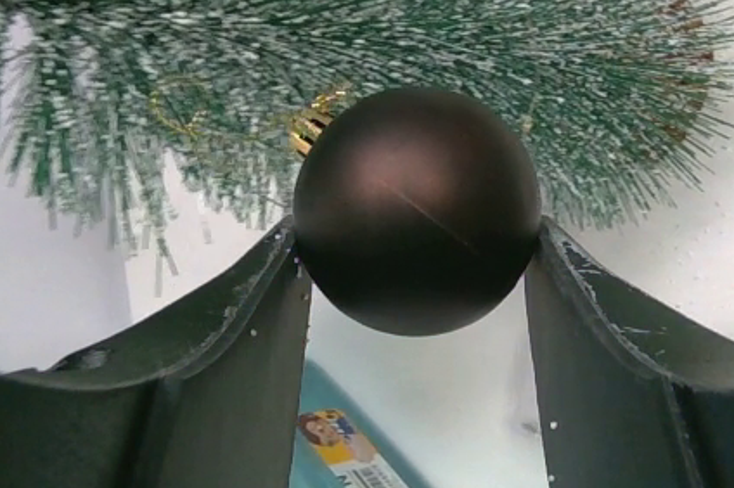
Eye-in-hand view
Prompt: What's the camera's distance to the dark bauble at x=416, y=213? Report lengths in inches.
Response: ~5 inches

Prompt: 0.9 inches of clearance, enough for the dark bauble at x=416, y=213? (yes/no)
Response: no

